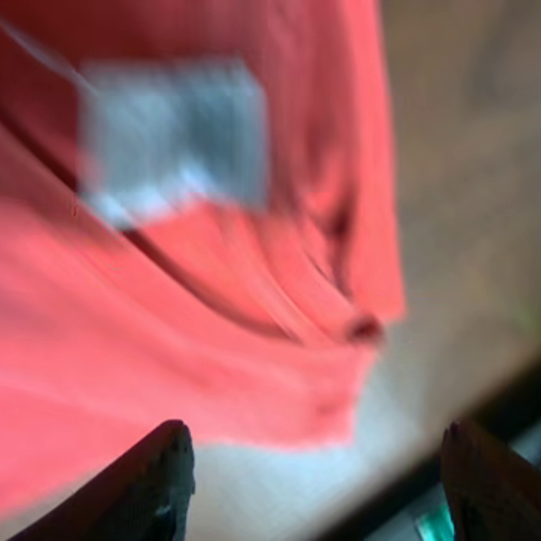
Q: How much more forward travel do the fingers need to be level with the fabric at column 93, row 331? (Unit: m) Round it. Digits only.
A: 0.08
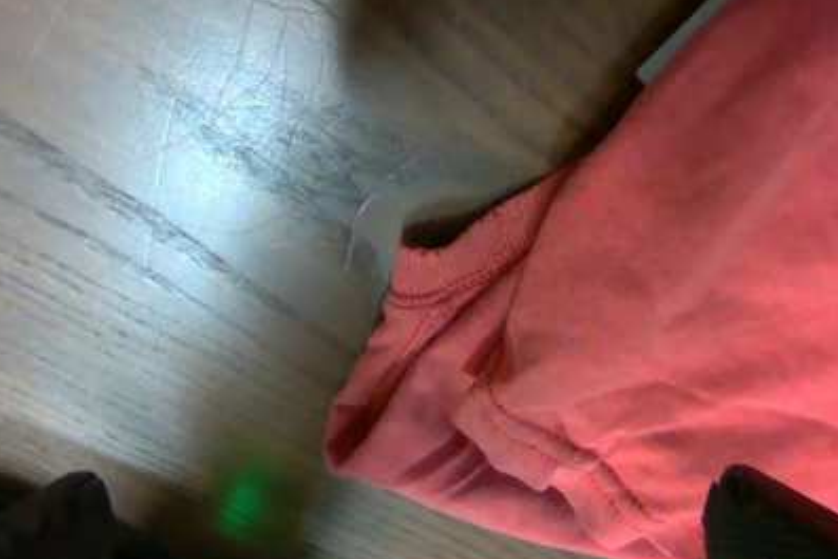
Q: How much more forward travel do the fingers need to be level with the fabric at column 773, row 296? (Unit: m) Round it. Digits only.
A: 0.07
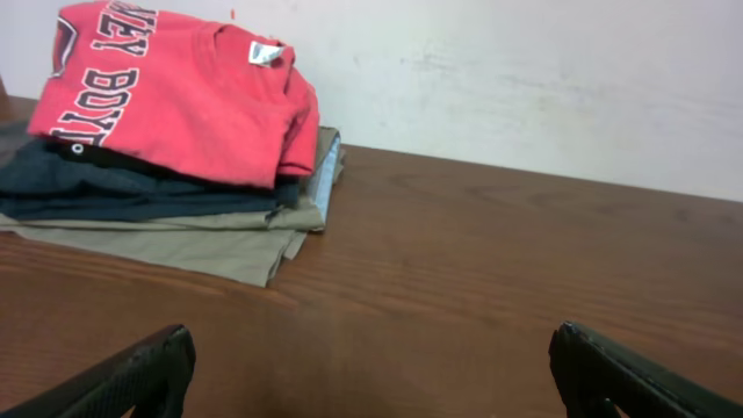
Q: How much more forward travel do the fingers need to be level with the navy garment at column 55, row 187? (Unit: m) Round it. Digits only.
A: 0.23
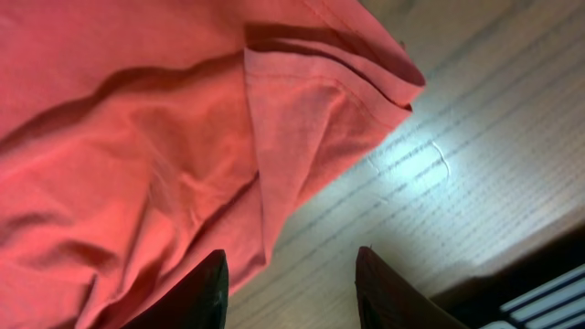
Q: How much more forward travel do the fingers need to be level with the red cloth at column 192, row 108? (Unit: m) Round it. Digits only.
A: 0.11
